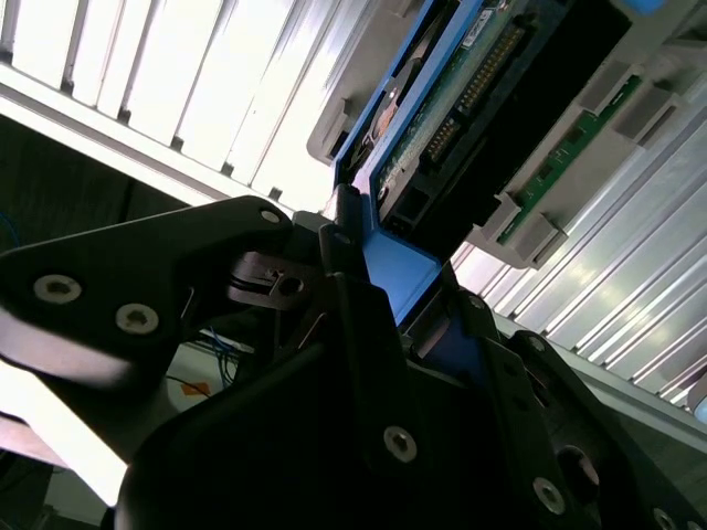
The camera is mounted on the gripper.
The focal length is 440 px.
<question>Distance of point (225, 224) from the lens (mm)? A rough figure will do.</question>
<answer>102</answer>
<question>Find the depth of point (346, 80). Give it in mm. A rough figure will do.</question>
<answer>288</answer>
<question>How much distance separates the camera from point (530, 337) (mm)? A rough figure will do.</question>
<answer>122</answer>
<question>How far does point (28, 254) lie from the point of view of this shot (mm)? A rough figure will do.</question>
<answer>72</answer>
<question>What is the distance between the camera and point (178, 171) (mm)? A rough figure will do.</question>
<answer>335</answer>
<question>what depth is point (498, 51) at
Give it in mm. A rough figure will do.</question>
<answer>105</answer>
